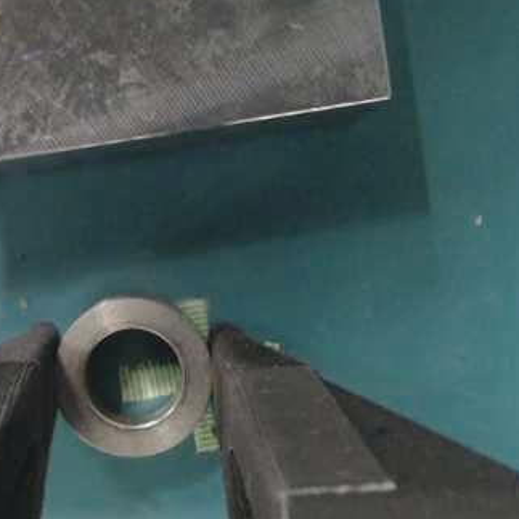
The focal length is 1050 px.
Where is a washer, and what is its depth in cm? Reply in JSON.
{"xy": [114, 437], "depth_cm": 16.9}
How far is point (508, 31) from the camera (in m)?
0.167
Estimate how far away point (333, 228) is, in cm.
17.0
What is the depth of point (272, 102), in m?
0.143
